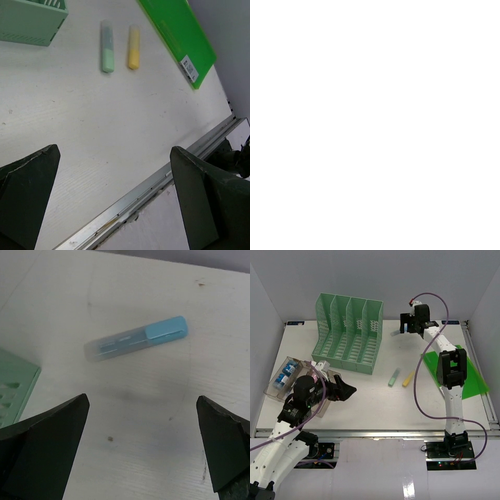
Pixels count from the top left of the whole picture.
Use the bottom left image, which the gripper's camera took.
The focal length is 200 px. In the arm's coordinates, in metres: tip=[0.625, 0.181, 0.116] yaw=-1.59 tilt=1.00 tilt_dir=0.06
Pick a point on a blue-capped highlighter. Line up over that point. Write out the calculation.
Blue-capped highlighter: at (137, 338)
Spot straight below the gripper: (153, 400)
Offset right in the image ≈ -0.016 m
Offset up in the image ≈ 0.069 m
Image right, in the arm's axes = (cos(yaw), sin(yaw)) = (cos(-1.59), sin(-1.59)) = (-0.019, -1.000)
Image up, in the arm's axes = (-sin(yaw), cos(yaw)) = (1.000, -0.019)
Move = offset right × image right + offset up × image up = -0.016 × (-0.019, -1.000) + 0.069 × (1.000, -0.019) = (0.069, 0.015) m
New position = tip + move = (0.625, 0.181) + (0.069, 0.015) = (0.694, 0.196) m
Length of the move = √(0.069² + 0.015²) = 0.071 m
Already lined up (within 0.02 m)? 0.071 ≥ 0.02, so no
